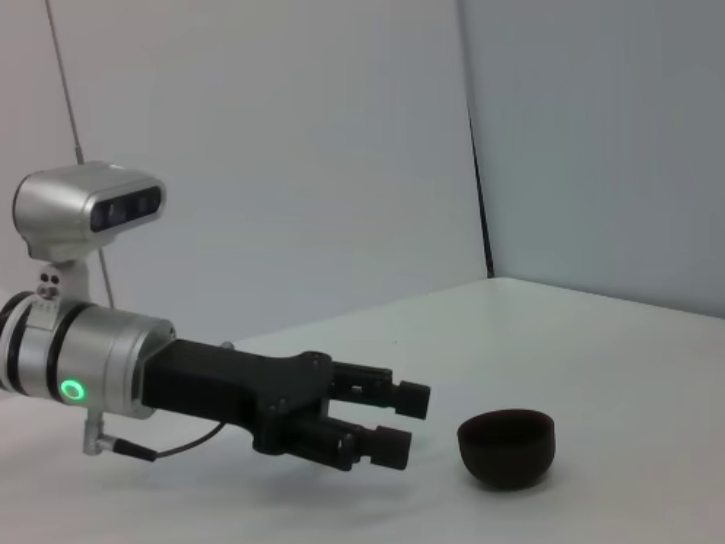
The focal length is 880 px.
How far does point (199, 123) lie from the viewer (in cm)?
84.5

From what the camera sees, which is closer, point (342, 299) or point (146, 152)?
point (146, 152)

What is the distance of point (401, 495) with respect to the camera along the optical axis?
1.550ft

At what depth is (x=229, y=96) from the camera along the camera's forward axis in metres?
0.852

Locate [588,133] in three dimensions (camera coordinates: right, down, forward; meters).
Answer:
(0.204, -0.125, 0.794)

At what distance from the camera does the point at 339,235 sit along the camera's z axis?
0.916m

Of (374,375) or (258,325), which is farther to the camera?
(258,325)

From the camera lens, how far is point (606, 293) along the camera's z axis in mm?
829

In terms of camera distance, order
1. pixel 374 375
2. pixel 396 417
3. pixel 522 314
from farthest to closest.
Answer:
pixel 522 314
pixel 396 417
pixel 374 375

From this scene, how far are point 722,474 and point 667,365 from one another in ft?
0.590

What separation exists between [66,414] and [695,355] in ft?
1.587

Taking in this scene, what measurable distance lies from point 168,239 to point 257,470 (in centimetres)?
36.8

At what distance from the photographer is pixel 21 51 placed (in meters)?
0.780

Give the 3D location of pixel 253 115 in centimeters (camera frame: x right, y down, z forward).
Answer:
(-10.6, -15.2, 86.4)

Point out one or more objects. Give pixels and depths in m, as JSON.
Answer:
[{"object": "teacup", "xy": [508, 444], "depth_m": 0.476}]

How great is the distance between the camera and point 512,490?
0.457m

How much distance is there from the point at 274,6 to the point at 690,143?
0.411 meters

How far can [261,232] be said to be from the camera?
2.899 ft
